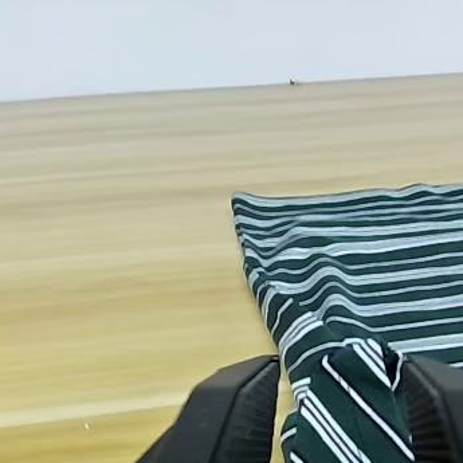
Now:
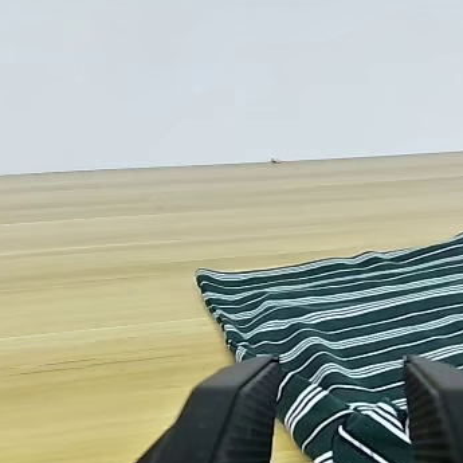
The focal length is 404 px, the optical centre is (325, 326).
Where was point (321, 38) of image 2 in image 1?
out of view
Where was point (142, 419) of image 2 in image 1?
[183, 334]
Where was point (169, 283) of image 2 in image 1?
[197, 208]
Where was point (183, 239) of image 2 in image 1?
[205, 165]
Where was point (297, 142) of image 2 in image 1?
[319, 61]
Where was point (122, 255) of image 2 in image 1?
[146, 181]
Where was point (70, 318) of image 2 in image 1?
[102, 242]
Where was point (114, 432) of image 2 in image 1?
[158, 346]
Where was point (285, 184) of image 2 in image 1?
[307, 107]
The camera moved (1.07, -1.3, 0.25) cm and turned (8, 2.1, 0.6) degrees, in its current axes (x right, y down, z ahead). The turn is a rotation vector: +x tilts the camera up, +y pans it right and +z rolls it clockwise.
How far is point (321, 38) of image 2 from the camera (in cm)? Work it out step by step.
Same point in image 1: out of view, so can't triangulate
Depth by eye ~ 67.8 cm
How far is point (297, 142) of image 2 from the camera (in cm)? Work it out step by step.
Same point in image 1: (319, 61)
Lens distortion: small
With the camera's turn undone = (319, 61) rotated by (-8, -2.1, -0.6) degrees = (303, 135)
Disparity in y = 135 - 142 = -7 px, too small to triangulate
Depth by eye ~ 77.1 cm
